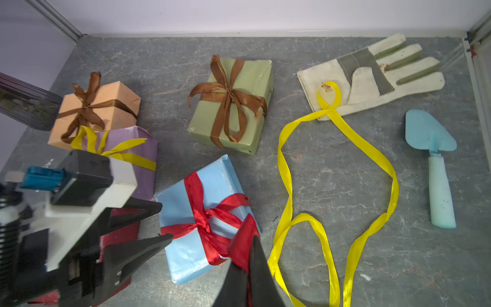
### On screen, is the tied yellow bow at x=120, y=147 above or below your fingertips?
above

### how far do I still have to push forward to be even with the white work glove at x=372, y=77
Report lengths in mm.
331

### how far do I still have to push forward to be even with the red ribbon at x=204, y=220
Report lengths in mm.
118

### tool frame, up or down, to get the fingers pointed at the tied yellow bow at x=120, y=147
down

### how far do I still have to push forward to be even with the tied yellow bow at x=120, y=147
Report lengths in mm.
232

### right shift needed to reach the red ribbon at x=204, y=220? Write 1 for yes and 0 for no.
0

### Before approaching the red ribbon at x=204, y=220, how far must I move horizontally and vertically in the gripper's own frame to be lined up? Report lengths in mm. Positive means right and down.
-63, 112

